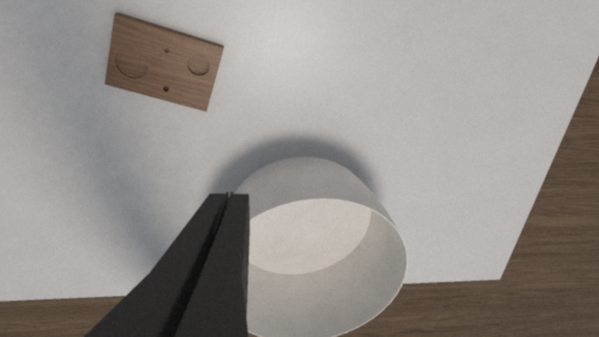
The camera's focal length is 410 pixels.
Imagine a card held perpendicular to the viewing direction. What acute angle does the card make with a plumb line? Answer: roughly 57 deg
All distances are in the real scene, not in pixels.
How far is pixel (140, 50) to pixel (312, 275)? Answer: roughly 0.40 metres
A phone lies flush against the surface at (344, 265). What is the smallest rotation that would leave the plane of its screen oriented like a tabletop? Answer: roughly 77 deg
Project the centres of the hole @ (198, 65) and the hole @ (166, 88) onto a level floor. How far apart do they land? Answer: roughly 0.05 metres
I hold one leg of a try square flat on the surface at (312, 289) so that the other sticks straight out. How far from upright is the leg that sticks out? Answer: roughly 80 deg
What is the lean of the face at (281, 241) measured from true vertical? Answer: roughly 90 deg
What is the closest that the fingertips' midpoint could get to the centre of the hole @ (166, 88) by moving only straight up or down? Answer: roughly 0.11 metres
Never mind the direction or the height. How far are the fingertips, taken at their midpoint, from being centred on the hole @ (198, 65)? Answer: roughly 0.06 metres
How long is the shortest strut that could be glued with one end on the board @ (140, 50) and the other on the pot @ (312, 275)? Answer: roughly 0.10 metres
